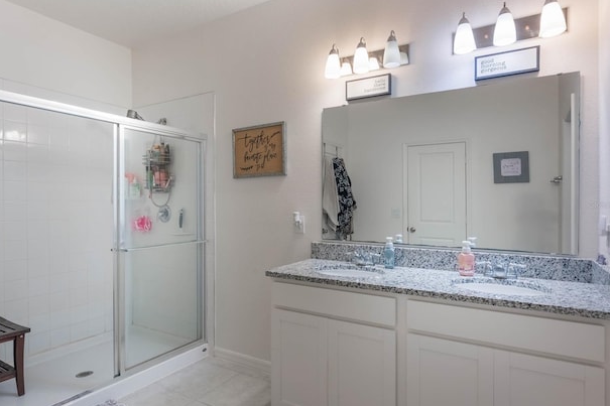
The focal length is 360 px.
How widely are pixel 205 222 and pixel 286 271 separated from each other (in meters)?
1.24

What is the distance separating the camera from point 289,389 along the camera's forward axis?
193cm

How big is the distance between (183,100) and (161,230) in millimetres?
1110

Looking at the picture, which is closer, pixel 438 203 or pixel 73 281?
pixel 438 203

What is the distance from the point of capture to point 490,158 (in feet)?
6.28

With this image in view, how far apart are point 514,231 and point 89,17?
3301mm

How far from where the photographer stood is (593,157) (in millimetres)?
1691

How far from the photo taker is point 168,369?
8.57 ft

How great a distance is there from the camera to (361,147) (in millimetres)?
2302

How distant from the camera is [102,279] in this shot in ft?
10.4

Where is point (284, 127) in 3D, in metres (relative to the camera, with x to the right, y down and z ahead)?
(-0.14, -0.53, 2.55)

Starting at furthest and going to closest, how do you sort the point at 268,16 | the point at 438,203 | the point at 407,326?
the point at 268,16, the point at 438,203, the point at 407,326

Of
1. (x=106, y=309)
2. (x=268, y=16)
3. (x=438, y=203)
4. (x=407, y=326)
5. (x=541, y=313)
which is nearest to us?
(x=541, y=313)

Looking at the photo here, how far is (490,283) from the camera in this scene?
1765 millimetres

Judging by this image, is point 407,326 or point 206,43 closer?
point 407,326

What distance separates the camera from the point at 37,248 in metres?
2.76

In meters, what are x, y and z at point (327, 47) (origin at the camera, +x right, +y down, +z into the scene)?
(0.15, -1.02, 2.40)

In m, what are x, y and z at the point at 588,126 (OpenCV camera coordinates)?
(1.32, -0.36, 1.71)

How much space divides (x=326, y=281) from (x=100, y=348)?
89.3 inches

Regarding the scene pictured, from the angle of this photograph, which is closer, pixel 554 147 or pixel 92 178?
pixel 554 147

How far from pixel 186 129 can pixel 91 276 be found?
58.4 inches

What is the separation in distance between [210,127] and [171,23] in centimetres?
88

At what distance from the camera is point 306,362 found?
1.87m
